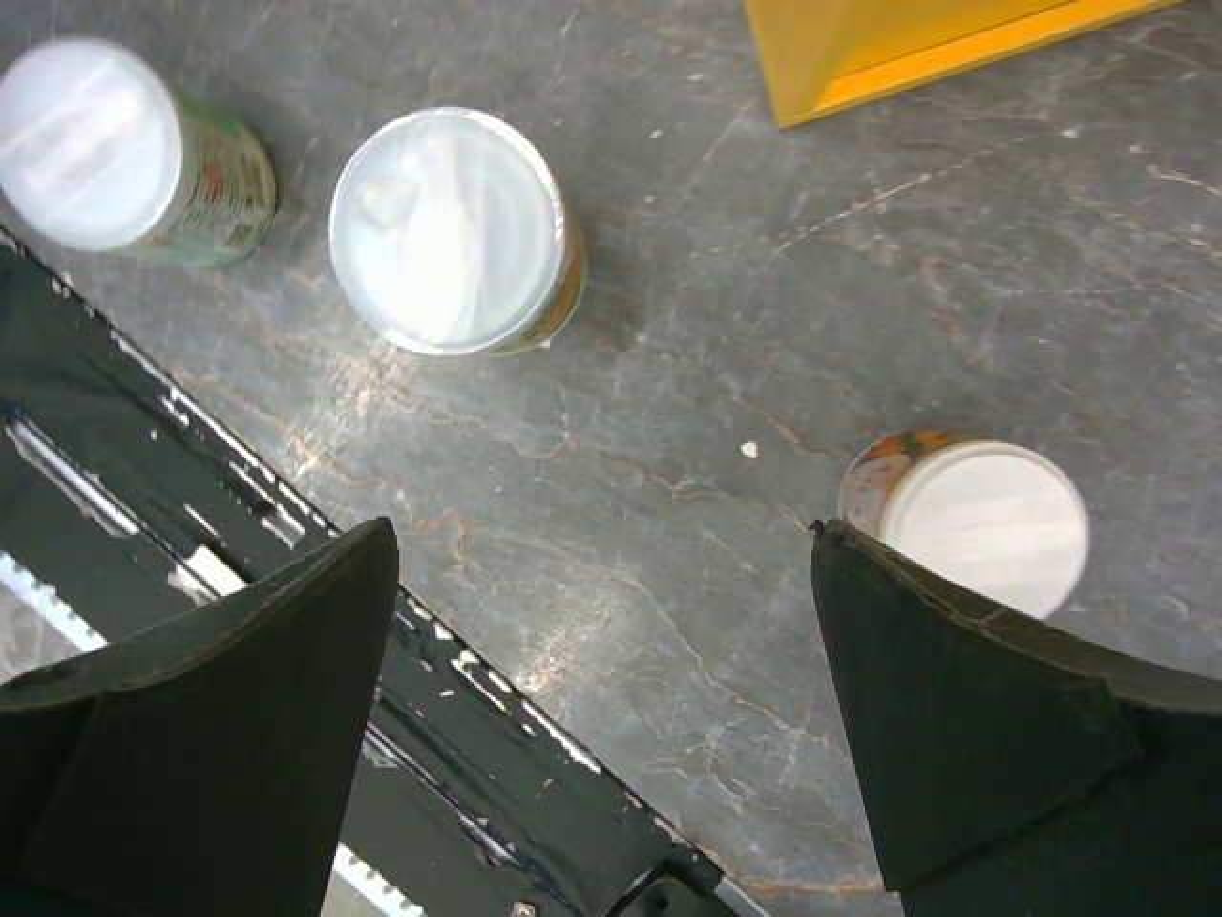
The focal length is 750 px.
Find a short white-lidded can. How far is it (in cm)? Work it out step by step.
Pixel: (117, 163)
Edge pixels: (126, 251), (147, 65)
Size in the image = √((147 − 126)² + (251 − 65)²) = 187 px
Actual size ≈ 6.2 cm
Depth = focal length × actual size / size in the image = 750 × 6.2 / 187 = 24.9 cm
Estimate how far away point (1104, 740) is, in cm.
6.3
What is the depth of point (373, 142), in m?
0.230
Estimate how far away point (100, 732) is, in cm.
6.3
